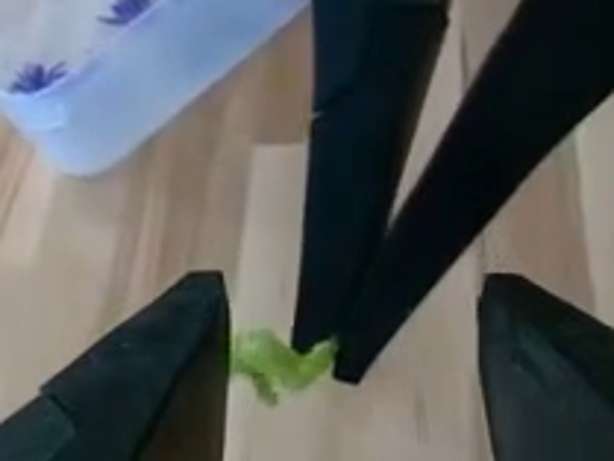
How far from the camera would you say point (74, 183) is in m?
0.41

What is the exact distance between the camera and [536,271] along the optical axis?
0.36m

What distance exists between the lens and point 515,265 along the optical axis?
0.36 m

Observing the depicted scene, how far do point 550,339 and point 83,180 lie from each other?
35.0 centimetres

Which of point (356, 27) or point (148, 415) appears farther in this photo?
point (356, 27)

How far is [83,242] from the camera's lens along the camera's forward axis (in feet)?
1.30

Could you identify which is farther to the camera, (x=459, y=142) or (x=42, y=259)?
(x=42, y=259)

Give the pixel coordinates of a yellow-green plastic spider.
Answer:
[268,365]

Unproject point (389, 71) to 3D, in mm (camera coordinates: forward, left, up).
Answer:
(113, -10, 19)

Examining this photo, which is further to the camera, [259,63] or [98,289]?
[259,63]

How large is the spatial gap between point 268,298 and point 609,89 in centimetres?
26.9

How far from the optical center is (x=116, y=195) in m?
0.41

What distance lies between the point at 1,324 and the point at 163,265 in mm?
69

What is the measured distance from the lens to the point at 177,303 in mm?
94

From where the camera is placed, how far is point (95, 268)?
0.39 metres

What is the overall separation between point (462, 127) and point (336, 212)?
0.76 inches

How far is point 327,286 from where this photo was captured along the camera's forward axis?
12.4 centimetres

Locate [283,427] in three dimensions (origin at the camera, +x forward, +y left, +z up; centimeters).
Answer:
(34.0, 0.9, -6.9)
